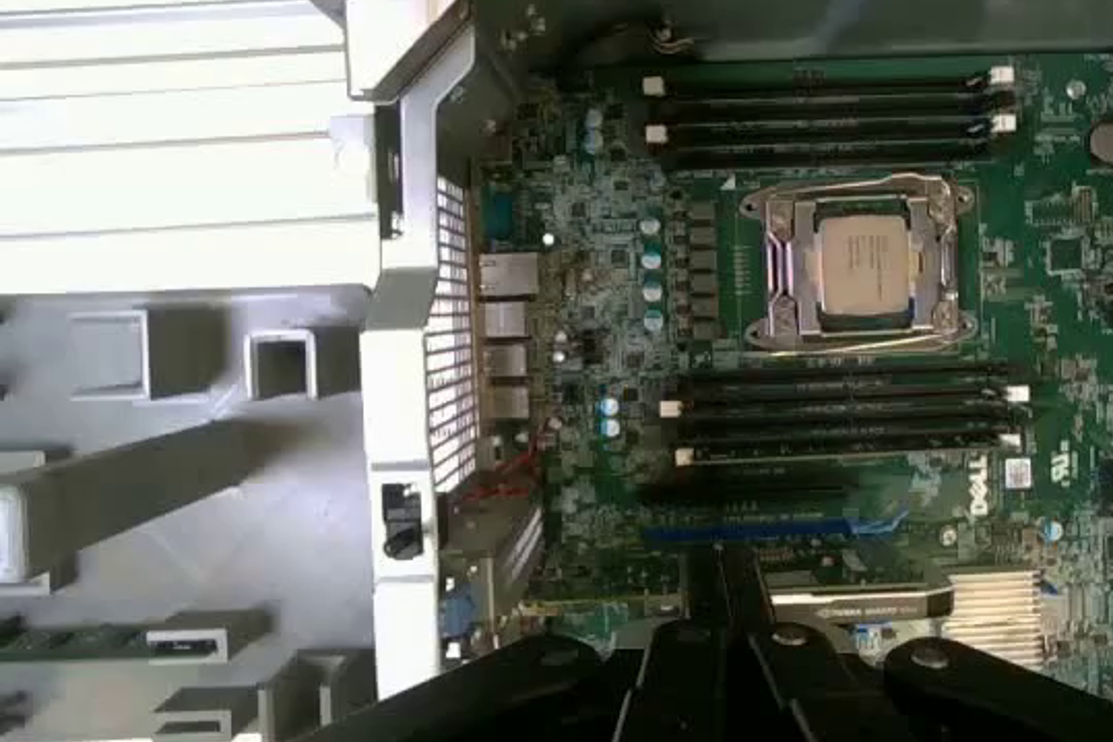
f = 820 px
Input: How wide does the silver processor measure (mm)?
Output: around 37 millimeters
Input: I want the one farther from the camera, the grey fixture or the silver processor.
Output: the silver processor
Input: need distance the silver processor at (862, 267) to the grey fixture at (124, 486)
Use mm.
Output: around 296 millimeters
